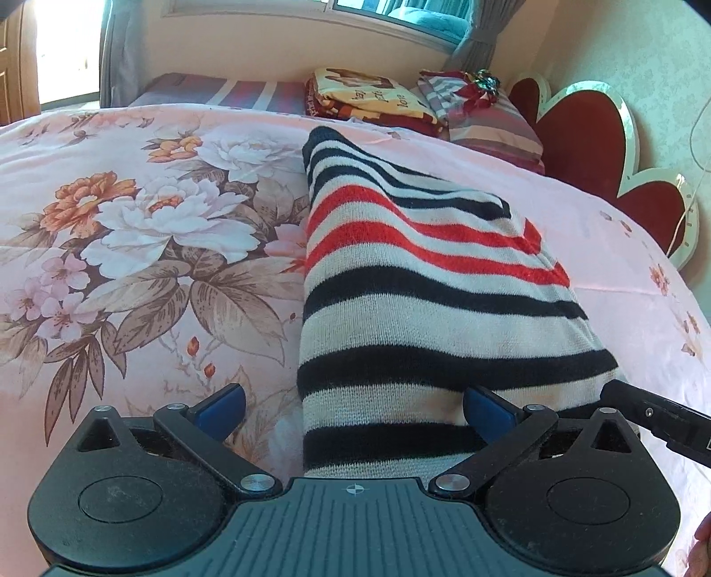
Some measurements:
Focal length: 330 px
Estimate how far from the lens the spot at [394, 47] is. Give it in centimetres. 134.9 cm.
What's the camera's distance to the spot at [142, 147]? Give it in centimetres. 26.1 cm.
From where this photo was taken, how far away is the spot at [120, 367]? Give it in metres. 0.147 m.
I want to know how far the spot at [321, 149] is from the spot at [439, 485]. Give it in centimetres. 24.7 cm.
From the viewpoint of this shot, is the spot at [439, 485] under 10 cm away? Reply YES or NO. YES.
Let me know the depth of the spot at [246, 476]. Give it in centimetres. 6.4 cm.
